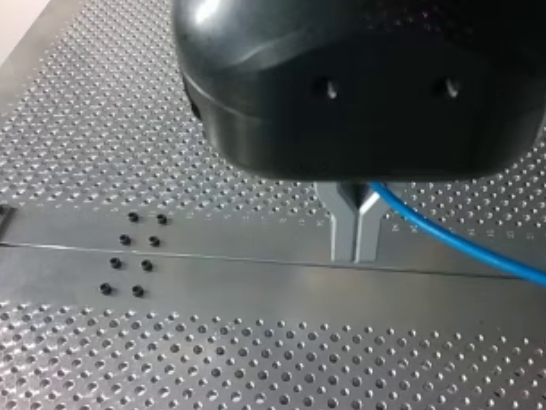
- What's the camera depth reading for the surface at (412, 226)? In centimetres, please.
- around 56.6 cm
- how far away is the surface at (153, 206) from the camera in this shot
In centimetres, please.
- around 59.8 cm
- Which is further off, the surface at (127, 215) or the surface at (13, 27)?
- the surface at (13, 27)
- distance camera the surface at (328, 337)
In centimetres, please.
- around 48.3 cm
- For this image, determine the depth of the surface at (0, 317). In centimetres, please.
- around 51.3 cm
- How far back from the lens is the surface at (58, 289)? In centimetres, please.
- around 53.1 cm
